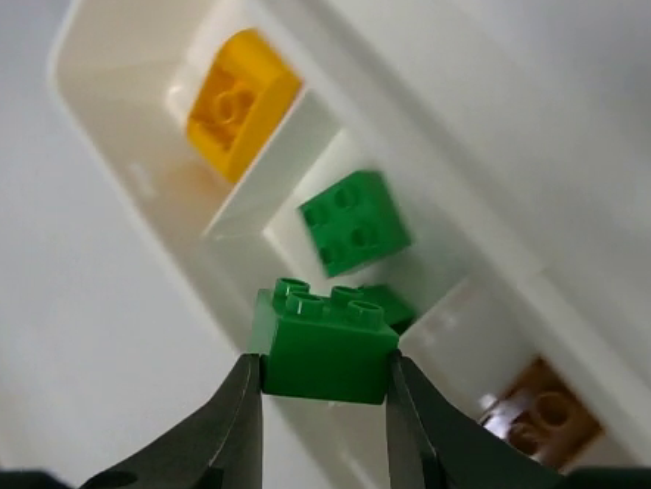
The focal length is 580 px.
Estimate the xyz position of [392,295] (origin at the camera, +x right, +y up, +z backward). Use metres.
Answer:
(0.027, -0.020, -0.231)

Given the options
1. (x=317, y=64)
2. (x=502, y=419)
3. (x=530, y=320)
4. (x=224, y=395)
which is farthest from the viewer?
(x=502, y=419)

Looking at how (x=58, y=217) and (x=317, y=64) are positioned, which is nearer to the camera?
(x=317, y=64)

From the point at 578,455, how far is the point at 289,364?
11.5 centimetres

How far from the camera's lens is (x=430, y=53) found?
0.729ft

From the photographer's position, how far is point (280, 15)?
0.19m

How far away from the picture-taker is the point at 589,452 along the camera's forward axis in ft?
0.62

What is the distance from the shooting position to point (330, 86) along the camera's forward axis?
0.587 ft

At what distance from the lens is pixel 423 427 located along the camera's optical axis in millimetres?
94

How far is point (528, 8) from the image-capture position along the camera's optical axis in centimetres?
20.1

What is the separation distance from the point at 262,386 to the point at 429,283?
10.4cm

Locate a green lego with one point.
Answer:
[326,343]

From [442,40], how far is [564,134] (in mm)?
58

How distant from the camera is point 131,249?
329 millimetres

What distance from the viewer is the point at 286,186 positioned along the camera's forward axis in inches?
9.77

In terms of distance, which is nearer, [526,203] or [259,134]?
[526,203]

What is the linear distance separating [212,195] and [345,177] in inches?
2.56

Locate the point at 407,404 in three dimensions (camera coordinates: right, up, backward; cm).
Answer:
(1.6, -3.1, -11.0)
